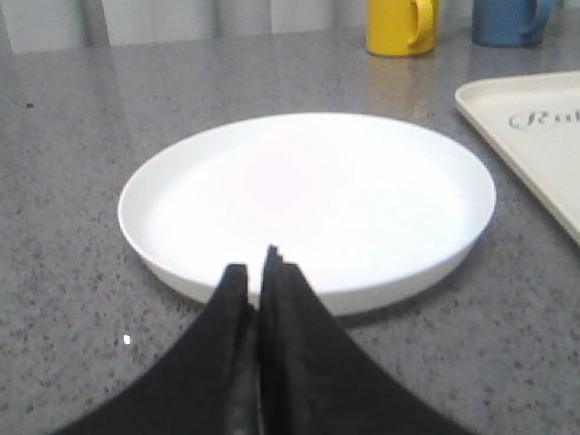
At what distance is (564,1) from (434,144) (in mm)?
491

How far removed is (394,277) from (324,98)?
0.276 meters

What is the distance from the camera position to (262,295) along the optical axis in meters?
0.123

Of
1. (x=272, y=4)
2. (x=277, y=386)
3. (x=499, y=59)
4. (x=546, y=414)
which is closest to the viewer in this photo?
(x=277, y=386)

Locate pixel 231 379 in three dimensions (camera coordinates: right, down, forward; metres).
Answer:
(-0.008, 0.021, 0.078)

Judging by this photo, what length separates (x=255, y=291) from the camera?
0.255 metres

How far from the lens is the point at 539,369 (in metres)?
0.204

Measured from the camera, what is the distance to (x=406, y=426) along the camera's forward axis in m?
0.067

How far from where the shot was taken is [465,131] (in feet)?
1.263

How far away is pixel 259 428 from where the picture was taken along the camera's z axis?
8.7cm

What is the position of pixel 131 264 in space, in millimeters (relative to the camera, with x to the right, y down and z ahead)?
(-75, 22, 275)

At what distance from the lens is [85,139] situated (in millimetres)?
421

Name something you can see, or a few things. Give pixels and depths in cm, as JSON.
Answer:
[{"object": "white plate", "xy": [305, 200], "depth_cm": 31.4}]

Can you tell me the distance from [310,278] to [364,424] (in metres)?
0.185

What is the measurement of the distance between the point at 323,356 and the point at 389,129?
28.3cm

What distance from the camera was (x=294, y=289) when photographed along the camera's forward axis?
10.6cm

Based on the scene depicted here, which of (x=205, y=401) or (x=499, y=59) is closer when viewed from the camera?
(x=205, y=401)

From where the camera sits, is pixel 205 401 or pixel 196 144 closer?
pixel 205 401
